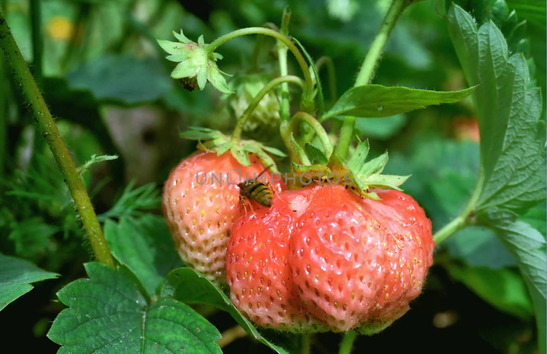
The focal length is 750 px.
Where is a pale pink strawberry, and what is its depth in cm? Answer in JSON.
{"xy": [206, 207], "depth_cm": 19.4}
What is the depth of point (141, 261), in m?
0.24
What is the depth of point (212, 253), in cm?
19.6
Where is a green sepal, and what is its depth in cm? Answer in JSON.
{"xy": [350, 170], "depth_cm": 18.2}
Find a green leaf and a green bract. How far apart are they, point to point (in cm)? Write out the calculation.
Green leaf: pixel (389, 100), depth ~ 18.5 cm
Green bract: pixel (195, 62), depth ~ 17.9 cm
Difference in the image plane ~ 4.8 cm
Depth difference = 18.5 - 17.9 = 0.6 cm
Straight-line distance = sqrt(difference in the image plane**2 + depth difference**2) = sqrt(4.8**2 + 0.6**2) = 4.8 cm
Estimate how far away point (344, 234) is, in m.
0.17
